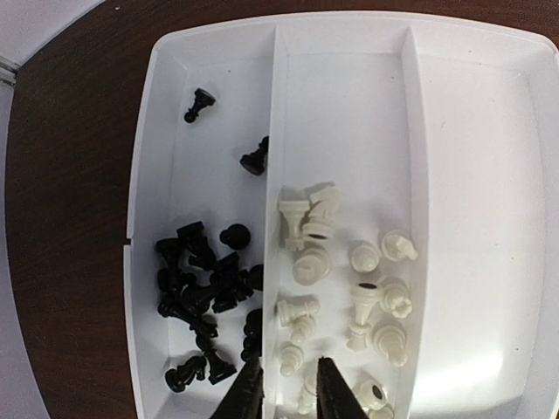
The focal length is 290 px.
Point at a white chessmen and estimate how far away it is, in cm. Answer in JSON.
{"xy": [313, 265], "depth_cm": 16.0}
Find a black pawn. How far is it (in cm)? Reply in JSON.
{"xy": [236, 237], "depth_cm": 17.0}
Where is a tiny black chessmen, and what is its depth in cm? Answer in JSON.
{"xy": [204, 99], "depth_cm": 17.8}
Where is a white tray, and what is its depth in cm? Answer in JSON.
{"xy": [395, 126], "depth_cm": 16.6}
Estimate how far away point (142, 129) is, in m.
0.155
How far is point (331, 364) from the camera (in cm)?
8.5
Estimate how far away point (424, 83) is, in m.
0.165
